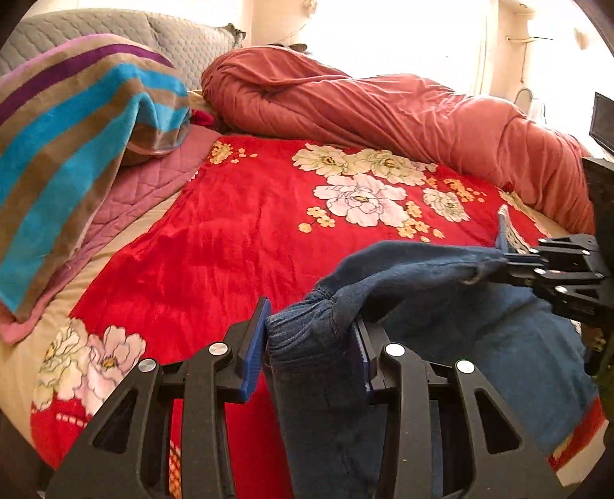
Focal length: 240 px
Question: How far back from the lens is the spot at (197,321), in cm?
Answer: The image puts the spot at (197,321) at a depth of 19.6 cm.

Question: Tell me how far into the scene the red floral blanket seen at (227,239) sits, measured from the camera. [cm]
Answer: Measured from the camera, the red floral blanket seen at (227,239) is 28.0 cm away.

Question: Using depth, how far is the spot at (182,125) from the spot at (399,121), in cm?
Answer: The Euclidean distance from the spot at (182,125) to the spot at (399,121) measures 52.7 cm.

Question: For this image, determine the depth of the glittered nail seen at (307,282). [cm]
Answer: There isn't a glittered nail in this view.

